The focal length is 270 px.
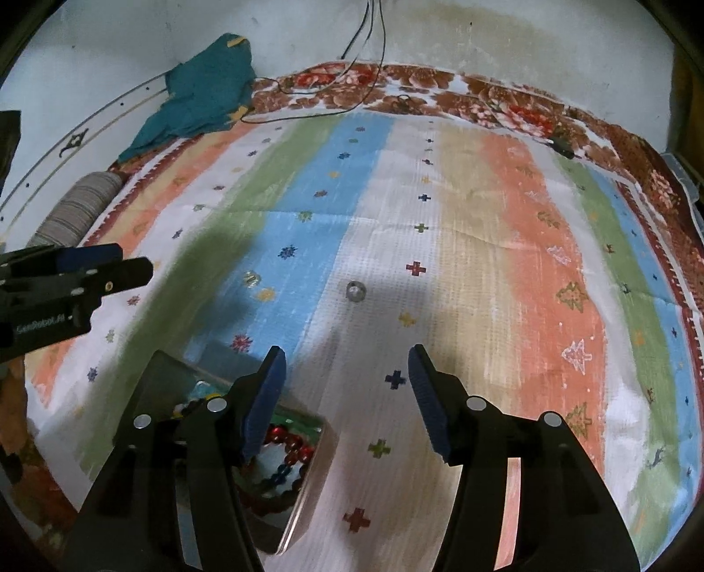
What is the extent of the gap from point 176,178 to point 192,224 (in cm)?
21.4

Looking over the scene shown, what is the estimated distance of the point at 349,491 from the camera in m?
0.151

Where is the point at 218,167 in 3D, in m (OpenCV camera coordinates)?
(-0.258, -0.234, 0.444)

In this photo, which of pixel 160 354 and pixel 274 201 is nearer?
pixel 160 354

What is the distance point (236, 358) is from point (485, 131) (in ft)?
2.102

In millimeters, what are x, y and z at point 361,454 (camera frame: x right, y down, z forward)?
(7, 121, 169)

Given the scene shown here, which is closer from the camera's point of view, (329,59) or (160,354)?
(160,354)

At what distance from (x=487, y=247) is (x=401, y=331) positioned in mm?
146

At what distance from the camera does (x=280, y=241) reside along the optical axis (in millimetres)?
309

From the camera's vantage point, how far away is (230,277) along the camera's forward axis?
0.919ft

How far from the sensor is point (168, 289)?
0.272 metres

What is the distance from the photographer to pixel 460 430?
0.066 meters

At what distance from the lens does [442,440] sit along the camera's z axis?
0.222ft

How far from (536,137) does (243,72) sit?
97.4cm

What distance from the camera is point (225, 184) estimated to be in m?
0.401

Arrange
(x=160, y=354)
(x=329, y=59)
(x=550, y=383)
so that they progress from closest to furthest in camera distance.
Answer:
(x=160, y=354)
(x=550, y=383)
(x=329, y=59)

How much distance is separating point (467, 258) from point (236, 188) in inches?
13.94

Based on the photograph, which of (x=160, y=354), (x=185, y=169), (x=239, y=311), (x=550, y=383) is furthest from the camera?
(x=185, y=169)

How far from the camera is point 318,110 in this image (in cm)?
59.0

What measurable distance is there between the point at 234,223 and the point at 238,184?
0.104 m

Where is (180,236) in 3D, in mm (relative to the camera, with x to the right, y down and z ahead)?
(-245, -74, 328)

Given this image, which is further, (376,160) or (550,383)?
(376,160)

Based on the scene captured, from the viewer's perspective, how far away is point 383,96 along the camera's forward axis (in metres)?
0.610
